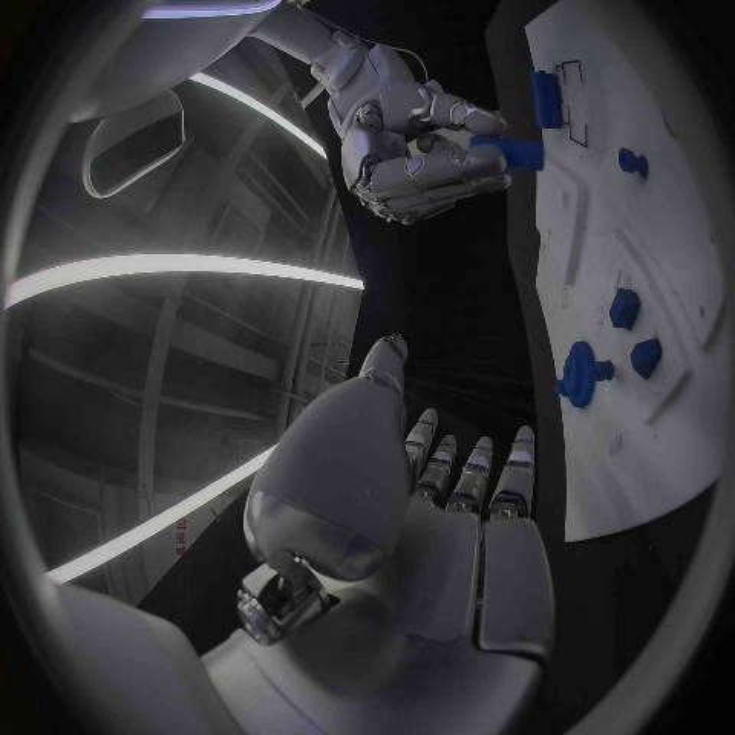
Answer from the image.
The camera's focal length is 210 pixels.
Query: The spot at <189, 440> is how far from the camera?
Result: approximately 1.767 m
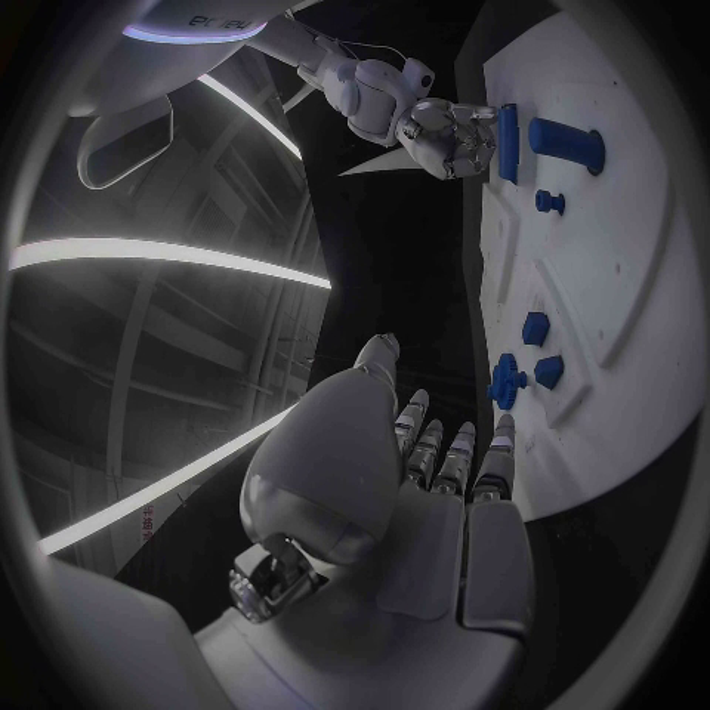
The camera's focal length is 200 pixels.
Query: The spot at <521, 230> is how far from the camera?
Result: approximately 0.166 m
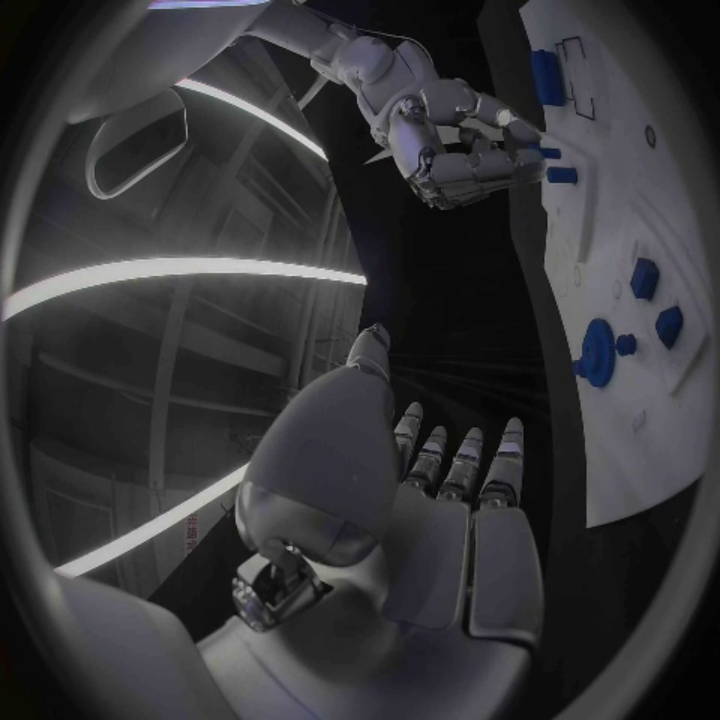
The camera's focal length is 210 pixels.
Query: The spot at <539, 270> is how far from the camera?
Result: approximately 0.317 m
